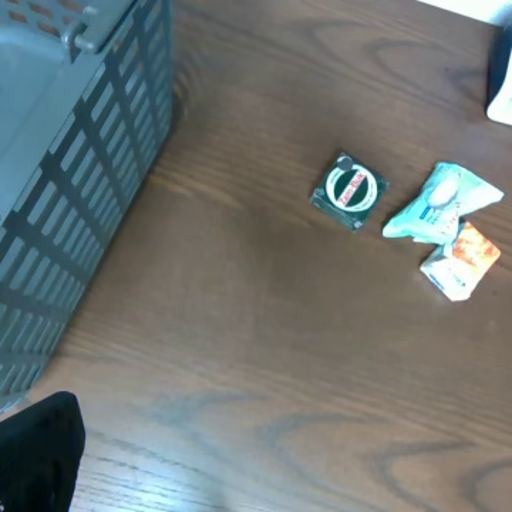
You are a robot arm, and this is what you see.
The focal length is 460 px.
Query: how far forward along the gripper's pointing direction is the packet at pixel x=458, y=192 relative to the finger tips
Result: About 404 mm
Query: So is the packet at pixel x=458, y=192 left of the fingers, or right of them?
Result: Right
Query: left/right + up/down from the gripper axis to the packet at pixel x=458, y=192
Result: 168 mm to the right, then 84 mm down
